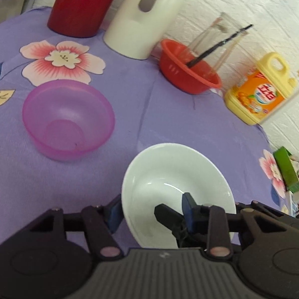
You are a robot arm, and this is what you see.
### Compute the depth of the translucent purple bowl seen at column 67, row 118 in camera coordinates. Use mm.
Close to 220 mm.

### Compute the depth of the white bowl seen at column 175, row 185 in camera coordinates. Use mm.
Close to 195 mm.

### Compute the depth of the surface at column 74, row 149 in camera coordinates. Use mm.
Close to 203 mm.

### Compute the depth of the surface at column 89, row 213 in camera coordinates. Use mm.
Close to 91 mm.

### Compute the depth of the surface at column 148, row 3 in camera coordinates. Use mm.
Close to 266 mm.

